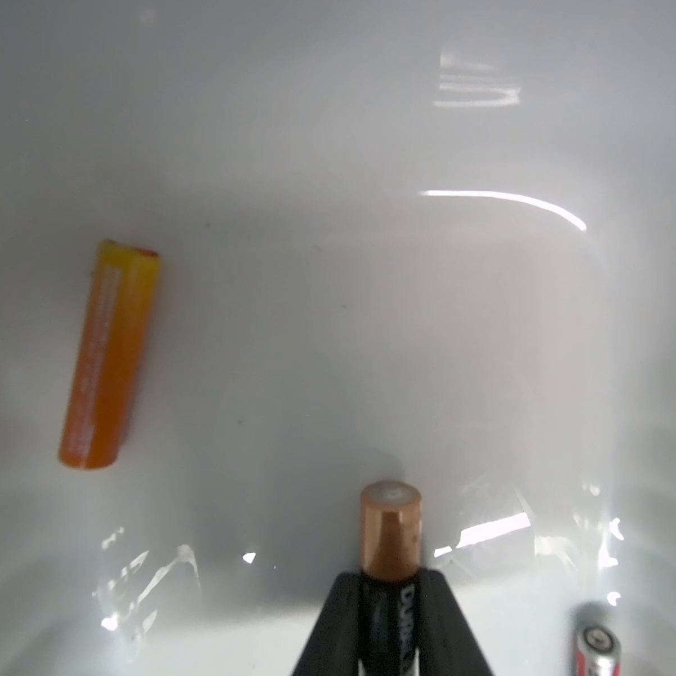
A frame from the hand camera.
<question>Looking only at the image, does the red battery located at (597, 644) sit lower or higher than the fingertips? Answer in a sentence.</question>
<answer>The red battery located at (597, 644) is lower in the image.</answer>
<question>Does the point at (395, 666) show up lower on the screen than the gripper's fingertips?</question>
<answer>Yes.</answer>
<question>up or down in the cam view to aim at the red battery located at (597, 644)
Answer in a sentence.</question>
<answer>That's a move down.</answer>
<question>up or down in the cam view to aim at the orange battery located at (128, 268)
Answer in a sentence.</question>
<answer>That's a move up.</answer>
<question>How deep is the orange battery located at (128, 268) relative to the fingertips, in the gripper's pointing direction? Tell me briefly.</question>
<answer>0.8 centimeters or so.</answer>
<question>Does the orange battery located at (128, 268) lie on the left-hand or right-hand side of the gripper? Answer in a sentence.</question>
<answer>That's left.</answer>
